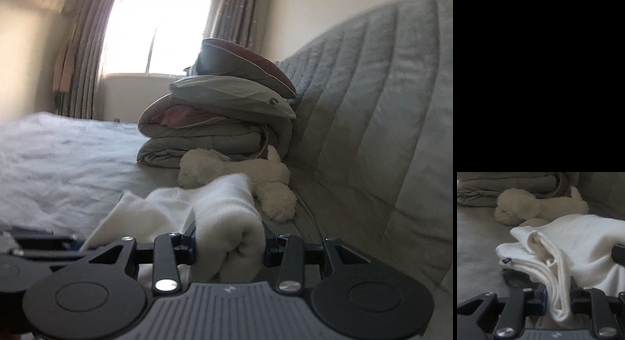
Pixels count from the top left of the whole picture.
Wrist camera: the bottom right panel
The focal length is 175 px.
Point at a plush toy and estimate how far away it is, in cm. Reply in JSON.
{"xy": [521, 208], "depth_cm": 45.9}
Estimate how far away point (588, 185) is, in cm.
67.1
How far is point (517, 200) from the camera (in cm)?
45.8
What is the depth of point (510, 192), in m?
0.48
